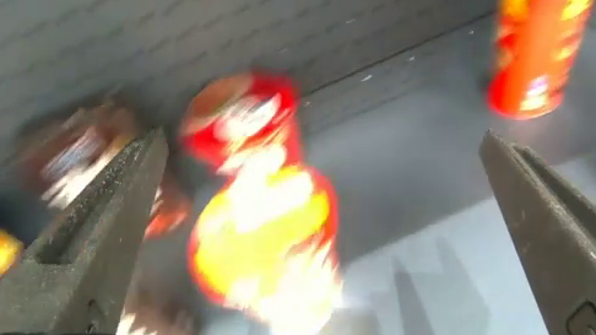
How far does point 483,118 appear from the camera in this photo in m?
0.417

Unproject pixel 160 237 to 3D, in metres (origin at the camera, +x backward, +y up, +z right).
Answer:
(-0.396, -0.069, -0.137)

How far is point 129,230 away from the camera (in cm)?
9.3

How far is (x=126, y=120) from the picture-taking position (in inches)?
12.66

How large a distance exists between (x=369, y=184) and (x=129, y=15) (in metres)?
0.254

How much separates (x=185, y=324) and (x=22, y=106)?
0.716 ft

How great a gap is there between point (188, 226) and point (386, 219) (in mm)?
194

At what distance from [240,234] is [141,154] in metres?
0.154

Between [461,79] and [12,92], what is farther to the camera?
[461,79]

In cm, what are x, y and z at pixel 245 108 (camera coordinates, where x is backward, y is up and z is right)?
(-33.9, 5.0, -4.4)

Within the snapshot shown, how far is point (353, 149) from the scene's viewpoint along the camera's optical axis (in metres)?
0.425

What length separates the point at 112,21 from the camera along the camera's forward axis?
304 mm

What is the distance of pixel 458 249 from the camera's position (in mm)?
331

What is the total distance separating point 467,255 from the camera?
0.326 m

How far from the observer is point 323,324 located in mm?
314

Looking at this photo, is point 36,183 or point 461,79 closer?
point 36,183

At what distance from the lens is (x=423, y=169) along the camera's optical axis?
39.0cm

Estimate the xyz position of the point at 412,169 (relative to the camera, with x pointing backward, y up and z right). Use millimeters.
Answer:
(-393, -2, 110)

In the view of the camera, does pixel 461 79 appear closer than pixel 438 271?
No

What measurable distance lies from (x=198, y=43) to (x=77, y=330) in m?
0.308
